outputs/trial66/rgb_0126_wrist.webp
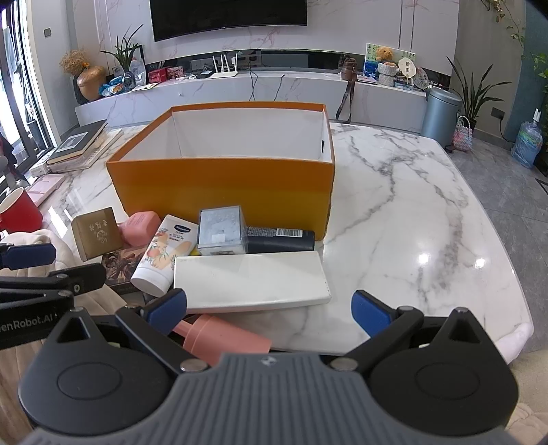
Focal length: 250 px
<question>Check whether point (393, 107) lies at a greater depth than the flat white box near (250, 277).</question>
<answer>Yes</answer>
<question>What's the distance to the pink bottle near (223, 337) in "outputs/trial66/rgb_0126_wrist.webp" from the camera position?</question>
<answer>204mm</answer>
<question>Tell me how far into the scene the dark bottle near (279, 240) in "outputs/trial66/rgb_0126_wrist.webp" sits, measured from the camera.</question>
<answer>290mm</answer>
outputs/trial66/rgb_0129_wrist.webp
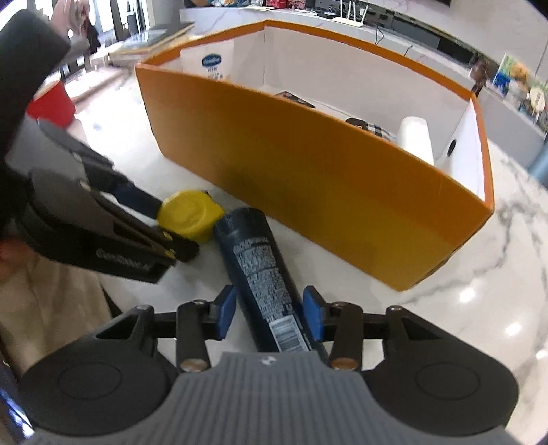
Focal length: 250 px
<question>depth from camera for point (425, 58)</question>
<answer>1019mm</answer>
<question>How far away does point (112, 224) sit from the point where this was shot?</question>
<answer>98mm</answer>
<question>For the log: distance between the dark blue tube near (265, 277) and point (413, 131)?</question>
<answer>205mm</answer>
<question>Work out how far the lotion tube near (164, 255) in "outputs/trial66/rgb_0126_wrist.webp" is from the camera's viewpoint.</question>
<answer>260mm</answer>
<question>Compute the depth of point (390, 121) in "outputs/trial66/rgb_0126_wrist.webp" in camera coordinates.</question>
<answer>1564mm</answer>
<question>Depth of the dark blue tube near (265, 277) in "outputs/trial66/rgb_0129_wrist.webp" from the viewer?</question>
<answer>158mm</answer>
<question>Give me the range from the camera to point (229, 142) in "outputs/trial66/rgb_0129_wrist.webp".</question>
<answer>178mm</answer>
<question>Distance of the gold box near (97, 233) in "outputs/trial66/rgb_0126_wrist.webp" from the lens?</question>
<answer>272mm</answer>
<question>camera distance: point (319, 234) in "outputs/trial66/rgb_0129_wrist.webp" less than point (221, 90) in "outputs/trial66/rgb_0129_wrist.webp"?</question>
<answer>No</answer>
